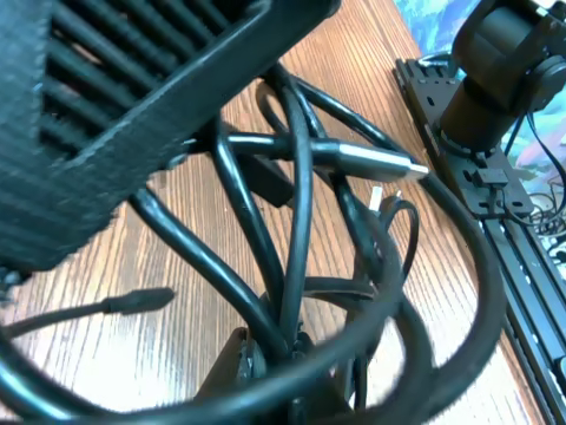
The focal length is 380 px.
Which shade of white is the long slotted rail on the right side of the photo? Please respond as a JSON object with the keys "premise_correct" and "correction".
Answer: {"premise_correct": false, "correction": "The long slotted rail on the right is black, not white."}
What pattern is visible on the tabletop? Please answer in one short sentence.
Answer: The tabletop has a streaked brown wood-grain pattern.
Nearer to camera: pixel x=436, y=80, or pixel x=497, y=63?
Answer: Pixel x=497, y=63 is nearer the lens.
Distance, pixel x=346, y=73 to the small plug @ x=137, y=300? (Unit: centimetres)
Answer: roughly 37 centimetres
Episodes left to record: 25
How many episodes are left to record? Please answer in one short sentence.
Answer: There are 25 episodes left to record.
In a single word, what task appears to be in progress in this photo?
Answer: Cabling
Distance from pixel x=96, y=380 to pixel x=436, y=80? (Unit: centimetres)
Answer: Roughly 47 centimetres in a straight line.
